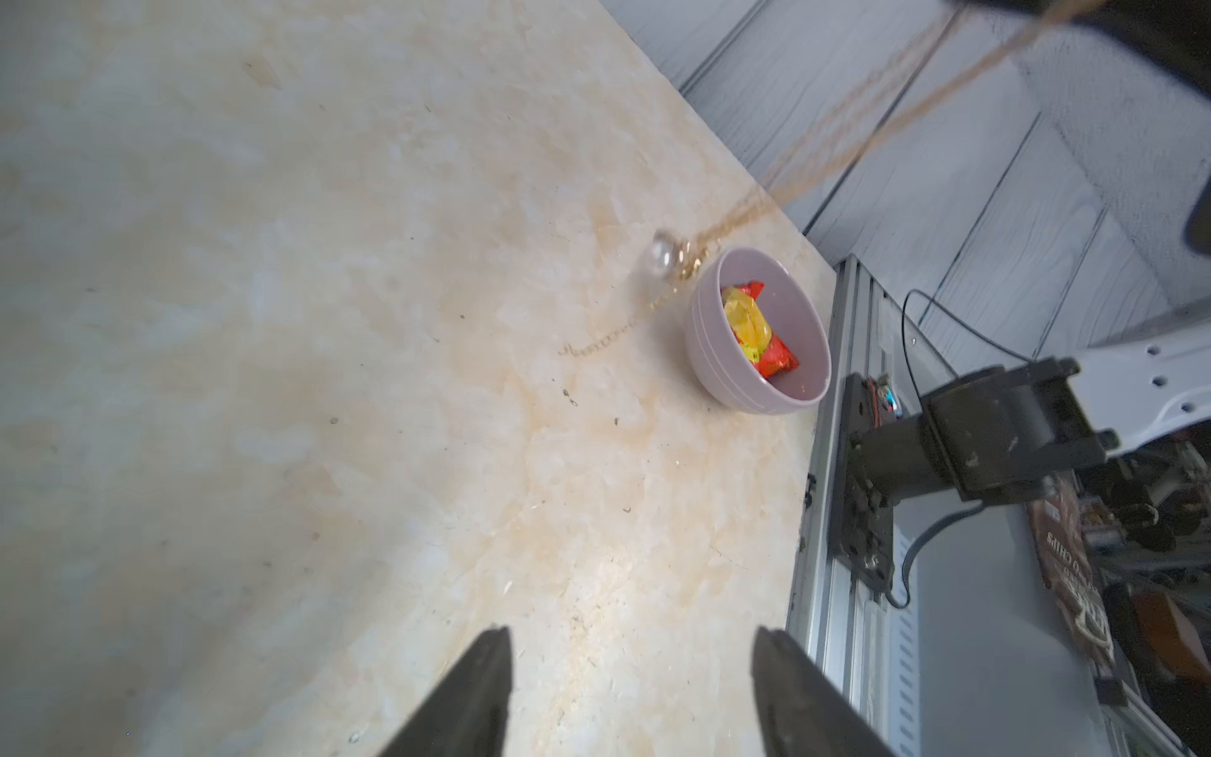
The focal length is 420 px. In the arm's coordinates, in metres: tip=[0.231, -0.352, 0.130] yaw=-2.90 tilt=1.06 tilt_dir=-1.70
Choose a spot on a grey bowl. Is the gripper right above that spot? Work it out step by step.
Grey bowl: pixel (707, 352)
Spot straight below the gripper: (477, 638)
Error right in the image ≈ 0.113 m
Error up in the image ≈ 0.150 m
Image right, in the arm's axes = (cos(yaw), sin(yaw)) = (cos(-2.90), sin(-2.90)) = (-0.971, -0.239)
Image up, in the arm's axes = (-sin(yaw), cos(yaw)) = (0.239, -0.971)
Move = error right × image right + error up × image up = 0.113 × (-0.971, -0.239) + 0.150 × (0.239, -0.971) = (-0.074, -0.173) m
Target = tip + move = (0.231, -0.352) + (-0.074, -0.173) = (0.157, -0.525) m
Length of the move = √((-0.074)² + (-0.173)²) = 0.188 m
Lined up (within 0.02 m)? 0.188 ≥ 0.02, so no
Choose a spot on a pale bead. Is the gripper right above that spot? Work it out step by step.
Pale bead: pixel (661, 258)
Spot straight below the gripper: (477, 638)
Error right in the image ≈ 0.110 m
Error up in the image ≈ 0.253 m
Image right, in the arm's axes = (cos(yaw), sin(yaw)) = (cos(-2.90), sin(-2.90)) = (-0.971, -0.239)
Image up, in the arm's axes = (-sin(yaw), cos(yaw)) = (0.239, -0.971)
Move = error right × image right + error up × image up = 0.110 × (-0.971, -0.239) + 0.253 × (0.239, -0.971) = (-0.046, -0.272) m
Target = tip + move = (0.231, -0.352) + (-0.046, -0.272) = (0.185, -0.624) m
Length of the move = √((-0.046)² + (-0.272)²) = 0.276 m
Lined up (within 0.02 m)? 0.276 ≥ 0.02, so no
